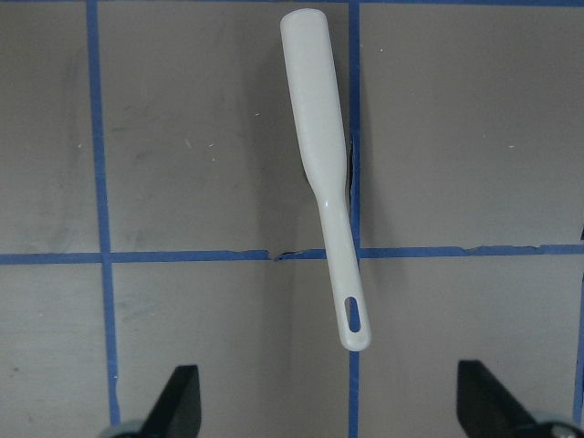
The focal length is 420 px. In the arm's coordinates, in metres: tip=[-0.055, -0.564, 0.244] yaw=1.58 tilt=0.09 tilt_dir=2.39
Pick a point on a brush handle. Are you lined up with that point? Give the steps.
Brush handle: at (305, 29)
Spot straight below the gripper: (293, 269)
Error right in the picture ≈ 0.012 m
Error up in the picture ≈ 0.203 m
Picture right, in the arm's axes = (cos(yaw), sin(yaw)) = (cos(1.58), sin(1.58)) = (-0.009, 1.000)
Picture up, in the arm's axes = (-sin(yaw), cos(yaw)) = (-1.000, -0.009)
Move = error right * picture right + error up * picture up = 0.012 * (-0.009, 1.000) + 0.203 * (-1.000, -0.009) = (-0.203, 0.010) m
New position = tip + move = (-0.055, -0.564) + (-0.203, 0.010) = (-0.258, -0.554) m
Length of the move = sqrt((-0.203)^2 + 0.010^2) = 0.203 m
Lined up (within 0.02 m)? 0.203 >= 0.02, so no
